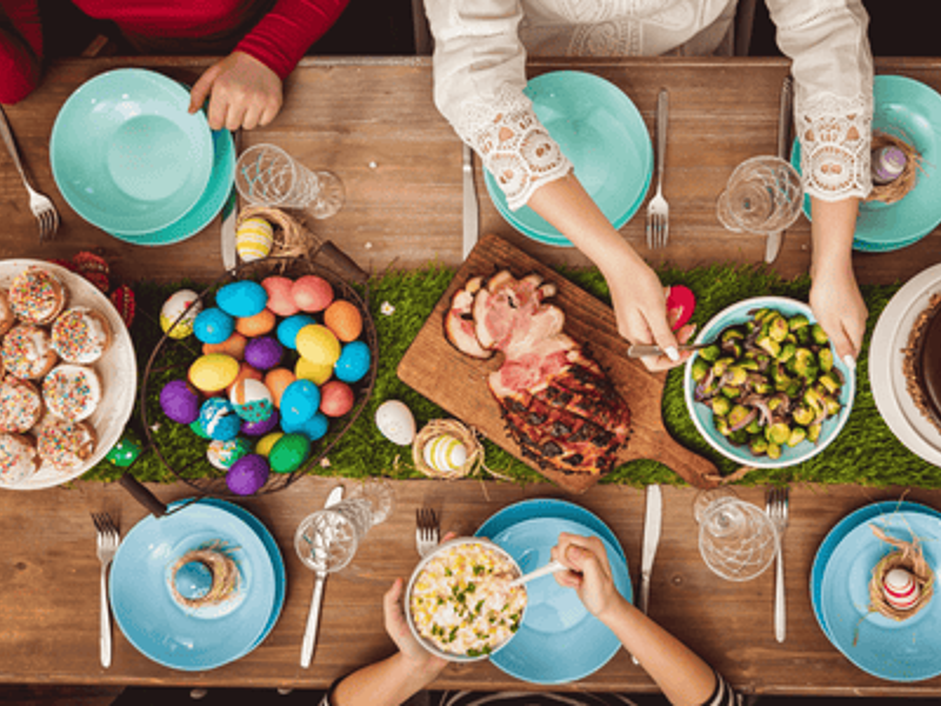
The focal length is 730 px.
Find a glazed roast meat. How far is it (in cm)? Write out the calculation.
Pixel: (539, 375)
Endpoints: (474, 278), (608, 469)
Span in pixels = √((608 - 474)² + (469 - 278)²) = 233 px
True span ≈ 30.5 cm
Distance from the camera = focal length × true span / span in pixels = 730 × 30.5 / 233 = 95.6 cm
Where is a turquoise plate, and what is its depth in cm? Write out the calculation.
Pixel: (589, 149)
Endpoints: (570, 245), (596, 76)
Span in pixels = √((596 - 570)² + (245 - 76)²) = 171 px
True span ≈ 22.7 cm
Distance from the camera = focal length × true span / span in pixels = 730 × 22.7 / 171 = 96.9 cm
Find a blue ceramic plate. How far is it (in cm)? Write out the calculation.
Pixel: (935, 170)
Endpoints: (895, 248), (925, 85)
Span in pixels = √((925 - 895)² + (248 - 85)²) = 166 px
True span ≈ 21.3 cm
Distance from the camera = focal length × true span / span in pixels = 730 × 21.3 / 166 = 93.7 cm
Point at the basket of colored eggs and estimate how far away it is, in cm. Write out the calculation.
Pixel: (257, 375)
Endpoints: (170, 469), (344, 281)
Span in pixels = √((344 - 170)² + (469 - 281)²) = 256 px
True span ≈ 33.0 cm
Distance from the camera = focal length × true span / span in pixels = 730 × 33.0 / 256 = 94.1 cm
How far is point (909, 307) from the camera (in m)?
0.853
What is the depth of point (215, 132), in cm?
98.1
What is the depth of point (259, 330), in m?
0.950
